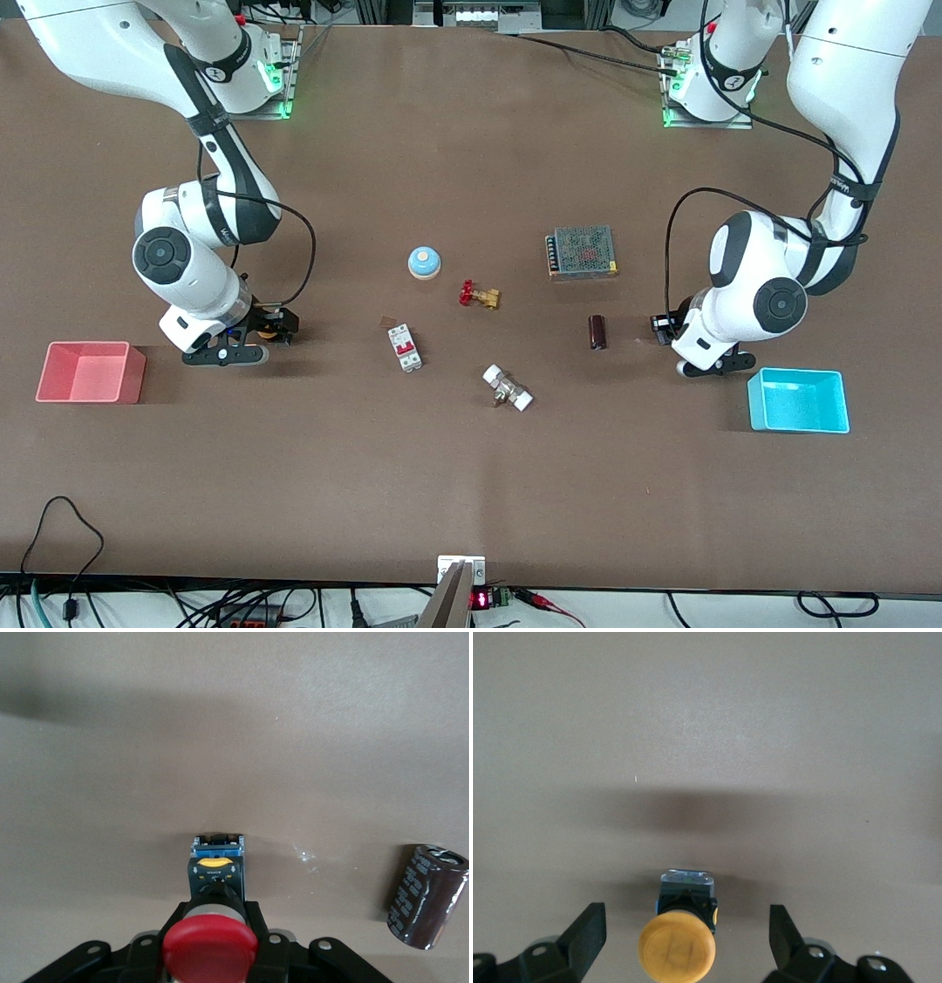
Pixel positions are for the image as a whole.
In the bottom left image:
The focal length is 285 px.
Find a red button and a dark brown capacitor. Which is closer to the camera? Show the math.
Red button: pixel (210, 947), depth ≈ 10.1 cm
Dark brown capacitor: pixel (426, 895), depth ≈ 16.6 cm
Compare the depths: 10.1 < 16.6
Answer: red button
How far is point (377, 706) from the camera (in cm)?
14.9
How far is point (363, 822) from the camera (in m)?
0.173
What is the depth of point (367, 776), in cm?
16.3
